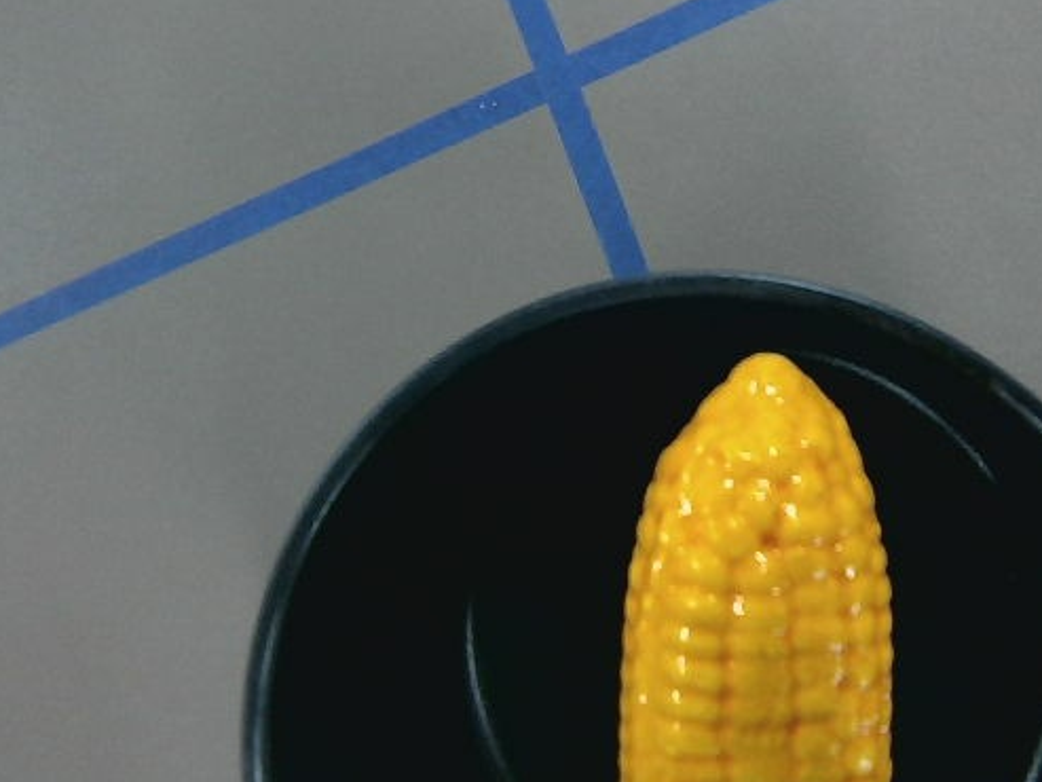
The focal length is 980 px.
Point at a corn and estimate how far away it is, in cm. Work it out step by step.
Pixel: (757, 605)
Opposite edges: (626, 596), (890, 596)
Span in the image = 890 - 626 = 264 px
Actual span ~ 4.0 cm
Depth = focal length * actual span / span in the image = 980 * 4.0 / 264 = 14.8 cm
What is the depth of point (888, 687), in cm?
14.5
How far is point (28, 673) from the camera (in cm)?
29.0
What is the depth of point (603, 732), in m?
0.251
